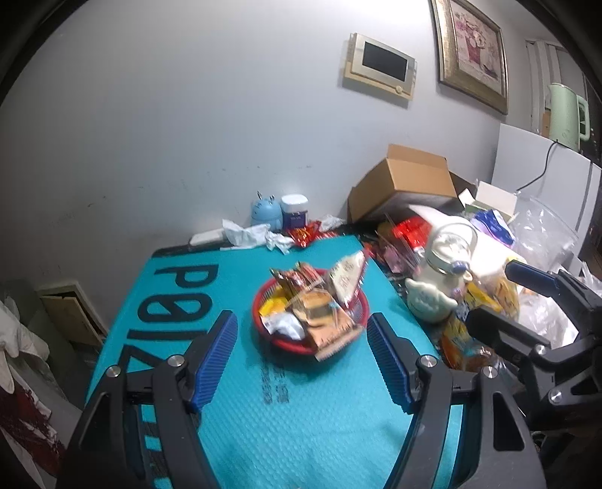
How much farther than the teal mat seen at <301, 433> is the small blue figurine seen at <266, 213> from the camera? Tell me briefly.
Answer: I'd say 357 mm.
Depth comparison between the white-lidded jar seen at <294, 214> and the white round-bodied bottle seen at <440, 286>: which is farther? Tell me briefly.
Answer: The white-lidded jar sits farther back.
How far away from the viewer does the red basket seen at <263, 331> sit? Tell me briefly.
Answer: Roughly 305 mm from the viewpoint.
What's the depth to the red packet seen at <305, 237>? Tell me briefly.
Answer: Around 578 mm.
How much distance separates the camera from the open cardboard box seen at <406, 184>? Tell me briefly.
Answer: The depth is 475 mm.
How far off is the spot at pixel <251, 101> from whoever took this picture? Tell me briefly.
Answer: 482 mm, roughly.
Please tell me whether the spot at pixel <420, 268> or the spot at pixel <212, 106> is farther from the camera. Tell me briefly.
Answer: It's the spot at pixel <212, 106>.
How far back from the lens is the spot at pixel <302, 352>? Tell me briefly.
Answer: 278 mm or so.
